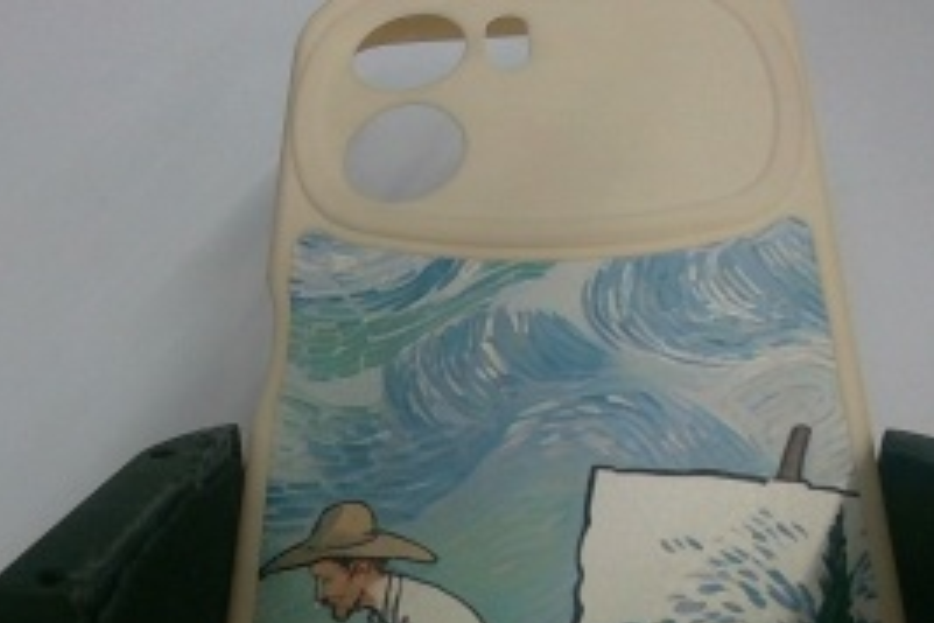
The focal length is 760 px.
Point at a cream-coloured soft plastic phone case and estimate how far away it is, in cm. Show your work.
Position in the image: (564, 509)
Edge pixels: (257, 420), (865, 420)
Apparent size = 865 − 257 = 608 px
Actual size ≈ 7.2 cm
Depth = focal length × actual size ÷ apparent size = 760 × 7.2 ÷ 608 = 9.0 cm
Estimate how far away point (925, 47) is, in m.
0.196
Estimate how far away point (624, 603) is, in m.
0.081
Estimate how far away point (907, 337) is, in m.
0.166
